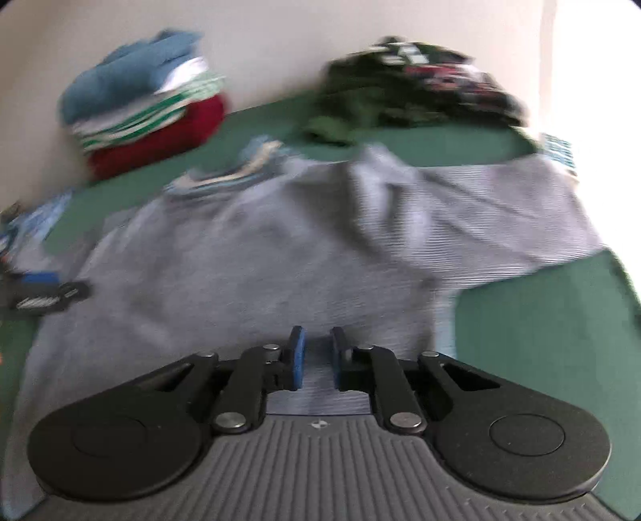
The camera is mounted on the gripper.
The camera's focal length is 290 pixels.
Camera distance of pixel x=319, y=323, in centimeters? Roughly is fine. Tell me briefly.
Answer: Looking through the camera, pixel x=319, y=323 is about 18 centimeters away.
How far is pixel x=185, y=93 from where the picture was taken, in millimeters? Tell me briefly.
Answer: The z-distance from the camera to pixel x=185, y=93 is 356 millimeters.
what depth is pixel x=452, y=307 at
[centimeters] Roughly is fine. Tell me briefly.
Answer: The estimated depth of pixel x=452, y=307 from the camera is 17 centimeters.
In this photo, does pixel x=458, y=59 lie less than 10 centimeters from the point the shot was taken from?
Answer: No
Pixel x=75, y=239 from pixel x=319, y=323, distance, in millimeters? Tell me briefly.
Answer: The distance separating pixel x=75, y=239 and pixel x=319, y=323 is roughly 409 millimeters.
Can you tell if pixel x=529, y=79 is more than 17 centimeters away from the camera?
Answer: Yes
